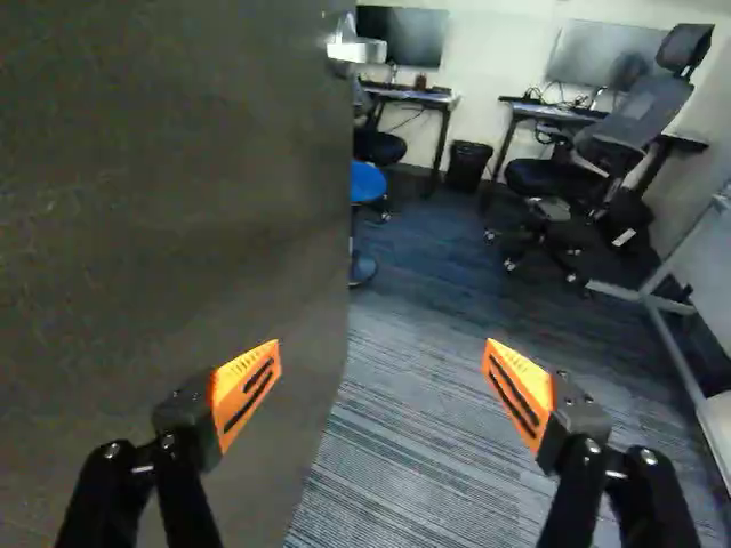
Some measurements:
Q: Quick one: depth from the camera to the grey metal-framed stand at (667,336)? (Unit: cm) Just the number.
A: 124.1
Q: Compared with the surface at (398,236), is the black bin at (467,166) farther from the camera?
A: Yes.
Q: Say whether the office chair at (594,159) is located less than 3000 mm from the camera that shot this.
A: Yes.
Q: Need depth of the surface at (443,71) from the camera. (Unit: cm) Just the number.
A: 231.2
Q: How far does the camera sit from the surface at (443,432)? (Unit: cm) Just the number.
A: 95.2
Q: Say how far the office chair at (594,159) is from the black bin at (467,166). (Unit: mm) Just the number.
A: 1165
